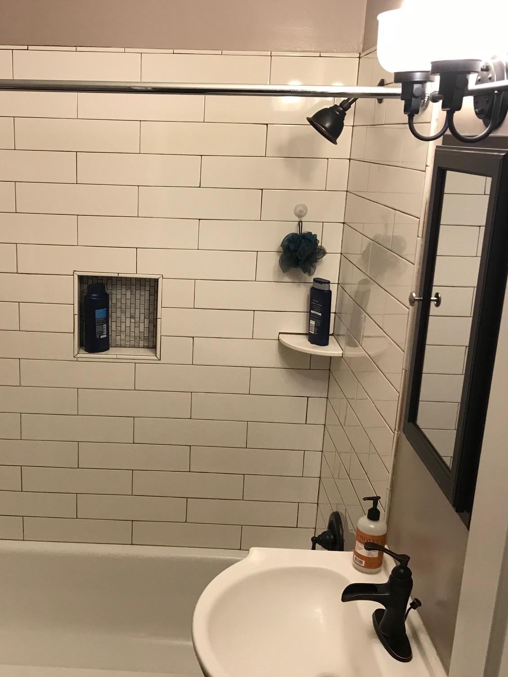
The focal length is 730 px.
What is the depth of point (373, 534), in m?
1.670
